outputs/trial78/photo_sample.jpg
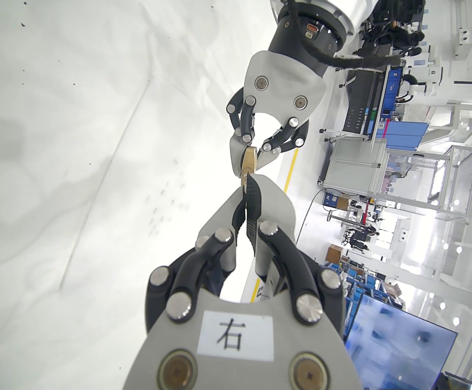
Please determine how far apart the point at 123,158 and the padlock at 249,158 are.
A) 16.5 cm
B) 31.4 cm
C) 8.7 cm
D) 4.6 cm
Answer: A
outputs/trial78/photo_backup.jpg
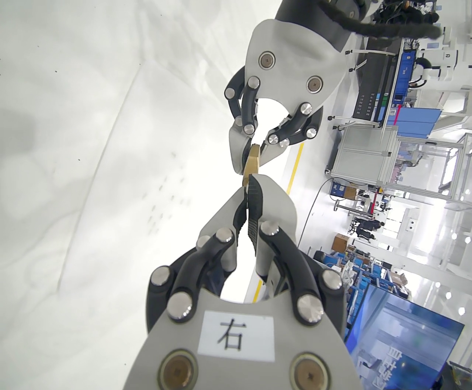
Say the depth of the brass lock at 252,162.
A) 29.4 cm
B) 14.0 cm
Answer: B
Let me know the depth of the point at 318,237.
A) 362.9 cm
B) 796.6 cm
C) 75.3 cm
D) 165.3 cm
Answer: A
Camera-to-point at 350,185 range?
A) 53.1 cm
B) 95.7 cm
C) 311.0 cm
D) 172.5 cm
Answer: C
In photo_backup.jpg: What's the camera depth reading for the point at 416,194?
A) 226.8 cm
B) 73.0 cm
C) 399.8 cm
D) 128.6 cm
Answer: A
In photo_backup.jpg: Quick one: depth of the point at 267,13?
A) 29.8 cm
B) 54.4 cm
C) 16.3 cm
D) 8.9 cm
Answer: A
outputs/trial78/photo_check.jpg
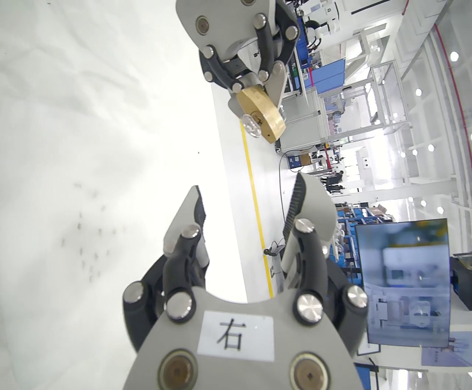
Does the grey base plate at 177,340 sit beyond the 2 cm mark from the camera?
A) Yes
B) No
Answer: A
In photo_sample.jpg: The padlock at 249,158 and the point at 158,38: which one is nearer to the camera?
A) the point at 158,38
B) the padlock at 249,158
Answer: B
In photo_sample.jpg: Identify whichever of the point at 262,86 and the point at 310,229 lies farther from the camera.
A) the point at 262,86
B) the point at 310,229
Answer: B
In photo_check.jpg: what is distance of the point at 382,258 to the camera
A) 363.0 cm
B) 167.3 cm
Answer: B
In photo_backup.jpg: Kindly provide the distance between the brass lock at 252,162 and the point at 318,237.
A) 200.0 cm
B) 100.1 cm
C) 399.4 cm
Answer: C
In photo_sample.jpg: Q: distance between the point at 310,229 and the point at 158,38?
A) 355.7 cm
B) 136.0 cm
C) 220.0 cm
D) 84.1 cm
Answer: A
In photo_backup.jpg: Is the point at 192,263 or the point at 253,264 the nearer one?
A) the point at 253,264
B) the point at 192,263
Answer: B
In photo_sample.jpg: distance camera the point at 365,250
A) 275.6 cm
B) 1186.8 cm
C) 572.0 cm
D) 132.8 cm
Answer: C
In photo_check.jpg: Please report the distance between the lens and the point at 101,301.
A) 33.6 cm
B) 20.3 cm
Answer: B
